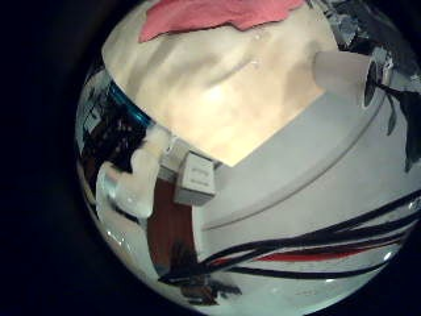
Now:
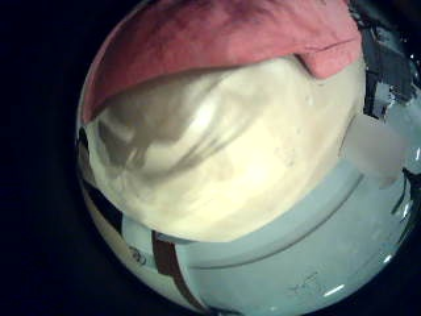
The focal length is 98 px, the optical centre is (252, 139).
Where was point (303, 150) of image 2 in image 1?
[262, 60]
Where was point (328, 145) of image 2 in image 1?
[289, 64]
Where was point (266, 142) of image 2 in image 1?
[237, 52]
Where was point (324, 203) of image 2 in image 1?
[325, 153]
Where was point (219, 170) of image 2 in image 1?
[219, 63]
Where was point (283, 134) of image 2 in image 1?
[245, 49]
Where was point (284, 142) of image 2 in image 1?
[247, 53]
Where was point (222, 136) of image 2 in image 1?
[220, 49]
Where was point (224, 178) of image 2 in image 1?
[221, 68]
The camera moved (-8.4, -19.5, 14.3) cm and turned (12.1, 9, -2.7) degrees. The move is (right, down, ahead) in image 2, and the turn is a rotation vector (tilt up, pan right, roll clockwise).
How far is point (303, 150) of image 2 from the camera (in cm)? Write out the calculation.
In image 1: (262, 60)
Lens distortion: too large to triangulate
Depth ≈ 14.7 cm
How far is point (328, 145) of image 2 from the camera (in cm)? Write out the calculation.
In image 1: (289, 64)
Lens distortion: too large to triangulate
Depth ≈ 18.6 cm
